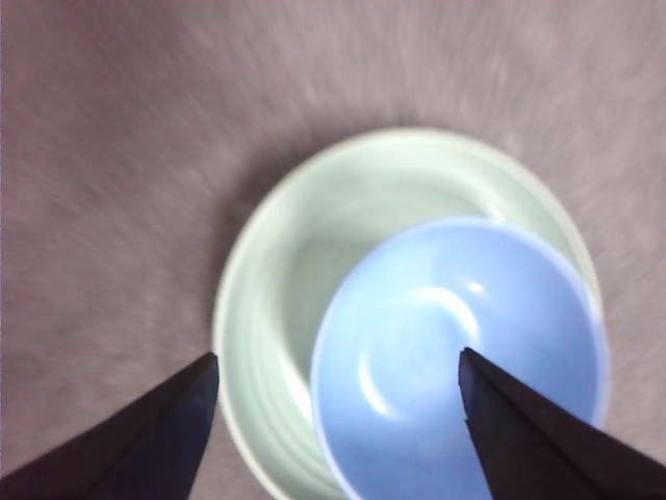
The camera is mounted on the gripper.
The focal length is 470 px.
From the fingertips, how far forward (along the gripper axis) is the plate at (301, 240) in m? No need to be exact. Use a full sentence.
The axial distance from the jaws to the plate at (301, 240) is 0.12 m.
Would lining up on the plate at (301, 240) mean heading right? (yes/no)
No.
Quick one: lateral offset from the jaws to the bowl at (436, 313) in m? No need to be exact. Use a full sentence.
Lining my fingers up with the bowl at (436, 313) takes a sideways move of 0.05 m to the right.
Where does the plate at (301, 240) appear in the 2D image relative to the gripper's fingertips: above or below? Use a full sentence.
In the 2D image, the plate at (301, 240) is above the gripper's fingertips.
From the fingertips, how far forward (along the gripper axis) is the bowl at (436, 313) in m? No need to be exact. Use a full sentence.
The bowl at (436, 313) lies ahead of the gripper tips, along the gripper axis, by 0.12 m.
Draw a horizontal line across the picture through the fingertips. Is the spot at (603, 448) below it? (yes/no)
Yes.
